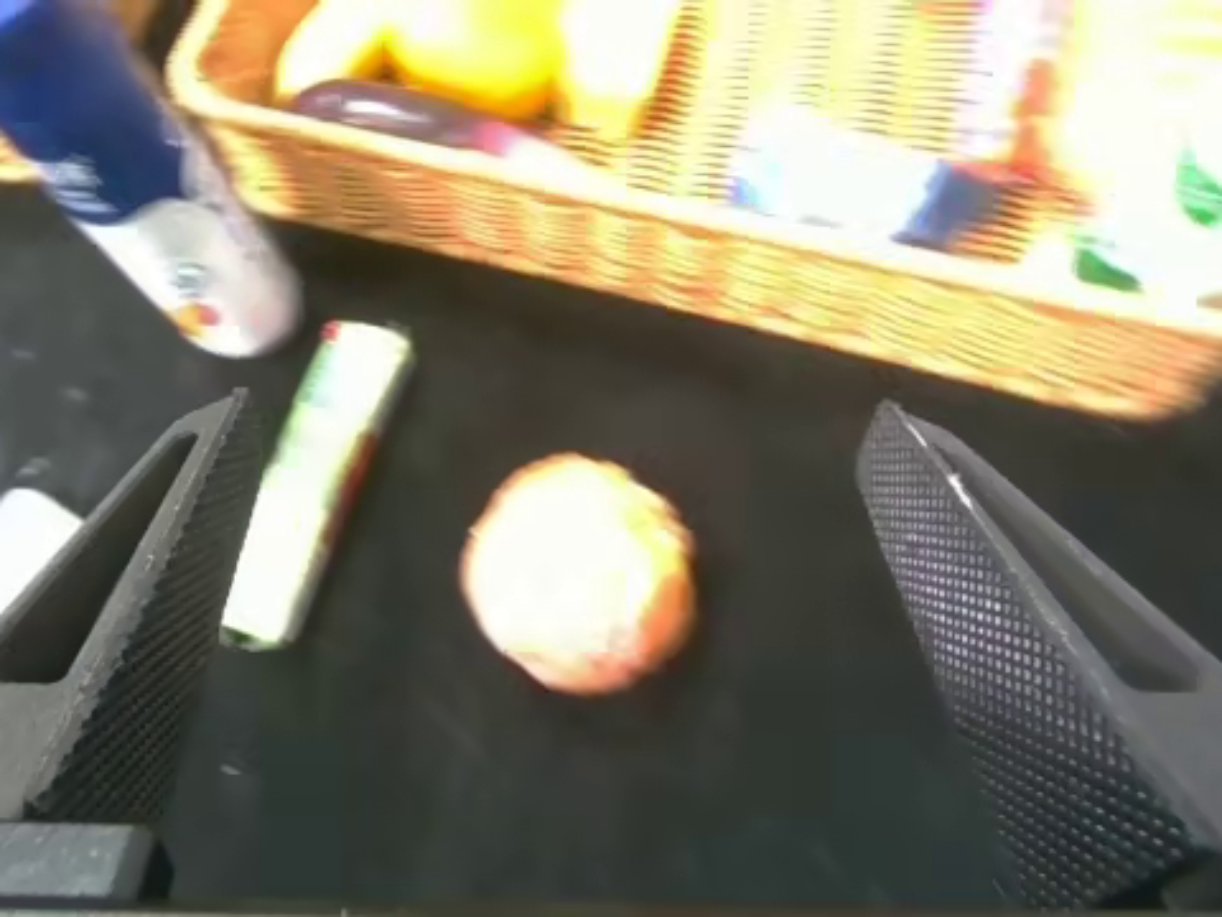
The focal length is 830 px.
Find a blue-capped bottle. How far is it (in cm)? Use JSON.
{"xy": [42, 62], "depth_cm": 20.6}
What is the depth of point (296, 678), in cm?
30.8
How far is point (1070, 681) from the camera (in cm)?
8.0
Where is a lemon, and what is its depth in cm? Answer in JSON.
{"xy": [472, 47], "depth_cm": 32.0}
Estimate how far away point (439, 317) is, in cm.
34.9
